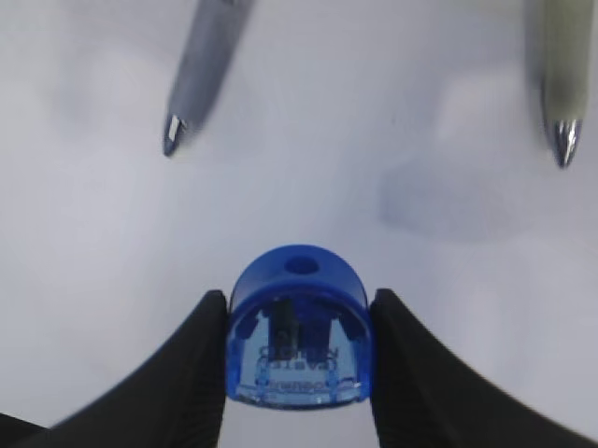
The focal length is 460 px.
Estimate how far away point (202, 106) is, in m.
0.152
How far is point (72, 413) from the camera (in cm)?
24.1
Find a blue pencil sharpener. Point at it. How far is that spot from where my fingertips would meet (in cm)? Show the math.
Where the fingertips would meet: pixel (296, 302), depth ≈ 12.1 cm
Blue pencil sharpener: pixel (299, 327), depth ≈ 10.3 cm
Ahead = object depth - fingertip depth = 10.3 - 12.1 = -1.8 cm
Right of the fingertips ≈ 0.1 cm
Down from the fingertips ≈ 0.2 cm
Distance = sqrt(ahead^2 + right^2 + down^2) = sqrt((-1.8)^2 + 0.1^2 + 0.2^2) = 1.8 cm
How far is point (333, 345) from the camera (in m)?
0.106
